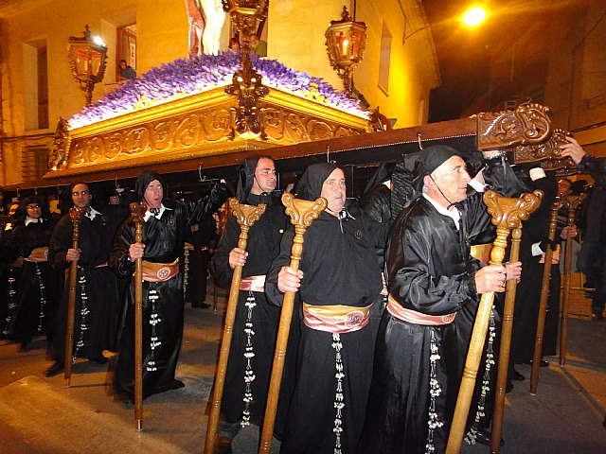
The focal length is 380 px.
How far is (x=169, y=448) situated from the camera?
10.4ft

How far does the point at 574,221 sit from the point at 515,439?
3.02 m

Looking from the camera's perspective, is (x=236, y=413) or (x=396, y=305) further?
(x=236, y=413)

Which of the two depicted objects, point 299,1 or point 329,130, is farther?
point 299,1

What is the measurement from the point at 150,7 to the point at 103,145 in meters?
5.11

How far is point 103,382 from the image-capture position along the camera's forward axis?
177 inches

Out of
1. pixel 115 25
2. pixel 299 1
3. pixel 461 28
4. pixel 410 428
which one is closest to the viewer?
pixel 410 428

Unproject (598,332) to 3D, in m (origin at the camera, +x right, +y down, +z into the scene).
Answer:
(5.21, 1.86, 6.64)

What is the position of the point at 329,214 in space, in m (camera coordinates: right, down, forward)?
(0.19, -0.09, 2.69)

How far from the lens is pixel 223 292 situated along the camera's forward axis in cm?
979

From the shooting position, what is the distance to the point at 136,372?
3.44 metres

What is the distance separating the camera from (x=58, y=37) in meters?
14.3

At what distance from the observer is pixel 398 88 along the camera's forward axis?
1350 centimetres

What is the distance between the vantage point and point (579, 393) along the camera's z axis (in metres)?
4.28

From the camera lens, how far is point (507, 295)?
2.48 m

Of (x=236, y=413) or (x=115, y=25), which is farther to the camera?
(x=115, y=25)

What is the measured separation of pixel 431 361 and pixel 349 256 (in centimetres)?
84

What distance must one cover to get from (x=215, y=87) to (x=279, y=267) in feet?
11.4

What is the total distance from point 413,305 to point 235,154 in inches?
117

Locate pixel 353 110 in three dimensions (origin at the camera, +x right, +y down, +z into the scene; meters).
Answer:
(0.84, -1.93, 6.21)

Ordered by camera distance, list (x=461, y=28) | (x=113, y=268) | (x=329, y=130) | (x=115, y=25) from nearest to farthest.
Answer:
(x=113, y=268)
(x=329, y=130)
(x=115, y=25)
(x=461, y=28)

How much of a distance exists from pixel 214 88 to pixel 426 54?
14.5 meters

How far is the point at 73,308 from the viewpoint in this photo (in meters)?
4.38
